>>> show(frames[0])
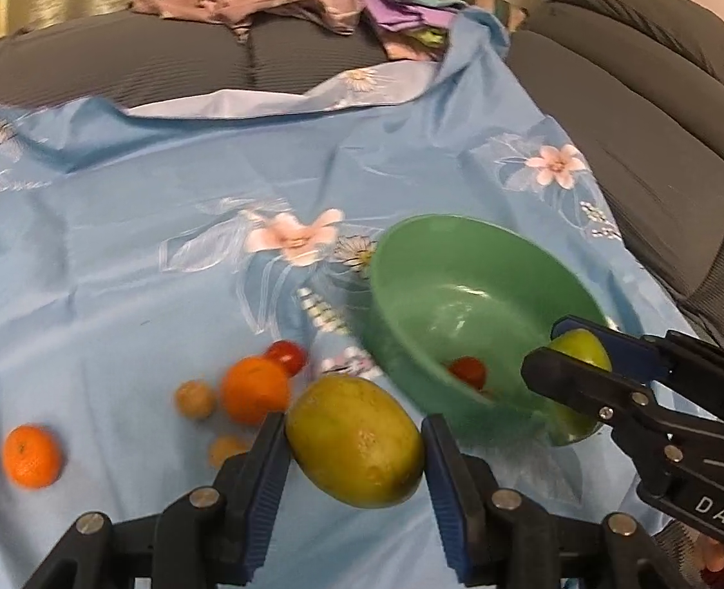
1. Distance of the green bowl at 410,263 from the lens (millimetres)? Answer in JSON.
{"value_mm": 340}
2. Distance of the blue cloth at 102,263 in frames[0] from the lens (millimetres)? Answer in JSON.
{"value_mm": 280}
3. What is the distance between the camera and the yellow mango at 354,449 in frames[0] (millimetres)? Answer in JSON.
{"value_mm": 96}
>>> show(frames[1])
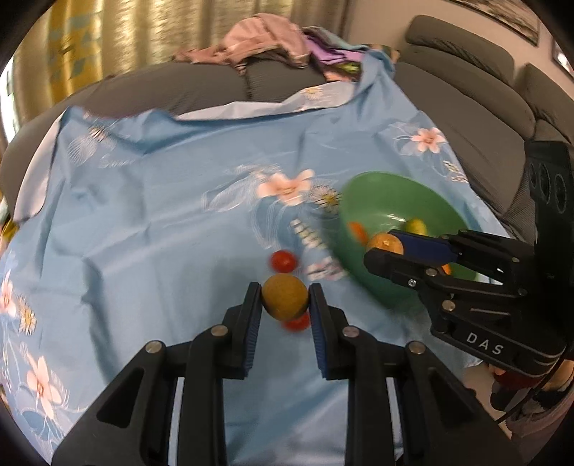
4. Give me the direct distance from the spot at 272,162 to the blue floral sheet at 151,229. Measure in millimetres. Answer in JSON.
{"value_mm": 243}
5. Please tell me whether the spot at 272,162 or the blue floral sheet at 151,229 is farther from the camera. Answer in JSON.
{"value": "spot at 272,162"}
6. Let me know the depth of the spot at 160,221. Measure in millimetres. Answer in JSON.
{"value_mm": 252}
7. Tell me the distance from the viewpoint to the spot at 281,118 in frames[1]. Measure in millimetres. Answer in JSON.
{"value_mm": 548}
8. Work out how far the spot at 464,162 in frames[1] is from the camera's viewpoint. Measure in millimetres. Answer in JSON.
{"value_mm": 526}
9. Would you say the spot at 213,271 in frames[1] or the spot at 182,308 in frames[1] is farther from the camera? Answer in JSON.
{"value": "spot at 213,271 in frames[1]"}
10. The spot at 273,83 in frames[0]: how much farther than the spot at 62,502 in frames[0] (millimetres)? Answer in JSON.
{"value_mm": 405}
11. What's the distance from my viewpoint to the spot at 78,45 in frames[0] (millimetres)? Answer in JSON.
{"value_mm": 360}
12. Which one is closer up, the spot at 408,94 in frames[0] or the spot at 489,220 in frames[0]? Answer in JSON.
{"value": "spot at 489,220 in frames[0]"}
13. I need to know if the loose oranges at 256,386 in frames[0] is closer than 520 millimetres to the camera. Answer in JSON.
{"value": true}
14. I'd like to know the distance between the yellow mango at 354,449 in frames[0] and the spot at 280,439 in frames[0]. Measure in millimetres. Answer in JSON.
{"value_mm": 21}
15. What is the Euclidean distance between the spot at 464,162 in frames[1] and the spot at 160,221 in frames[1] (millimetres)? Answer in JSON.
{"value_mm": 832}
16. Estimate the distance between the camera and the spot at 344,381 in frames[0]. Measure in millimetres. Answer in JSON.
{"value_mm": 109}
